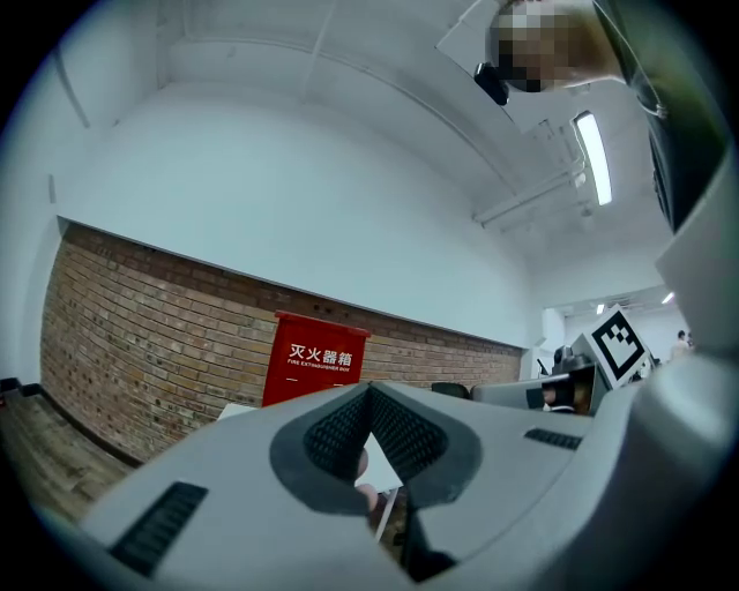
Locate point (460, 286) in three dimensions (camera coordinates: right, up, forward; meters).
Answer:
(0.821, 0.081, 1.480)

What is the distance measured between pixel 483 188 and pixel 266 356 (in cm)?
269.5

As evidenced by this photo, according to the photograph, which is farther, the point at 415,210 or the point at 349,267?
the point at 415,210

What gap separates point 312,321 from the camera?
588mm

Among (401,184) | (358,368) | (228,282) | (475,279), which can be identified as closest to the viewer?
(358,368)

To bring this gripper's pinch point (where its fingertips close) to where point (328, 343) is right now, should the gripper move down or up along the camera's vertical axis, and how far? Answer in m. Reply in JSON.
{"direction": "down", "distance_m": 0.118}

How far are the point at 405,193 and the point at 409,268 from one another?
68.4 centimetres

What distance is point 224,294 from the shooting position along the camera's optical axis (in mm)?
780

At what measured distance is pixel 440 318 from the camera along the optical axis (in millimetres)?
1303

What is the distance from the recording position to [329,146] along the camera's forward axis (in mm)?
1067

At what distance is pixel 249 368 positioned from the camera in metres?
0.784

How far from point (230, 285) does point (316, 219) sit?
2.027ft

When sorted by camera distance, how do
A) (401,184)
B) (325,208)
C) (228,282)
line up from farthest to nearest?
1. (401,184)
2. (325,208)
3. (228,282)

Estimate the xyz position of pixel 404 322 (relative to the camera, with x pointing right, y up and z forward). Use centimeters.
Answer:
(26.0, -20.2, 127.5)

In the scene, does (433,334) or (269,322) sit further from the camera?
(433,334)

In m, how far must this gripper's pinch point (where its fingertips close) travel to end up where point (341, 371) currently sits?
0.551

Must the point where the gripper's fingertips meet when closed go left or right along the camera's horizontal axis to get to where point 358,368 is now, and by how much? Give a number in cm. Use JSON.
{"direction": "left", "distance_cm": 5.1}

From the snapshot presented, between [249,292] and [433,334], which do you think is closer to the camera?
[249,292]

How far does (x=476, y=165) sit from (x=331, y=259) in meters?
1.892

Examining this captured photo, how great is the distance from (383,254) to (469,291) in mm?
980

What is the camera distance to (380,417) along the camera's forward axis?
92 millimetres

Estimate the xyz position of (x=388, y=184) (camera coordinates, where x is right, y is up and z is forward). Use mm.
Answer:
(152, 908, 1268)

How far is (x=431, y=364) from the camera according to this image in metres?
1.345

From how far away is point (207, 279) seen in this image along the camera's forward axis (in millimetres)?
742

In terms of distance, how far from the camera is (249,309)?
2.736 ft

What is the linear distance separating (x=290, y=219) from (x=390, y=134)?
140.0 centimetres

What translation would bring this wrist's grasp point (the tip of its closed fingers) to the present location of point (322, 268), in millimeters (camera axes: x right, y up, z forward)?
(-269, 205, 831)
